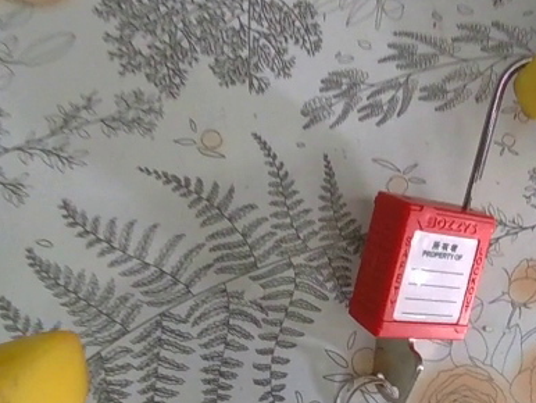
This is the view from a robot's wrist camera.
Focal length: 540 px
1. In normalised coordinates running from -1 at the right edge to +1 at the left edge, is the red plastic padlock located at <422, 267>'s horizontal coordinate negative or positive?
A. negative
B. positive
A.
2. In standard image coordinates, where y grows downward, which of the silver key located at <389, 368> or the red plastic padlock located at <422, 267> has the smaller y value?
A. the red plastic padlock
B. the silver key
A.
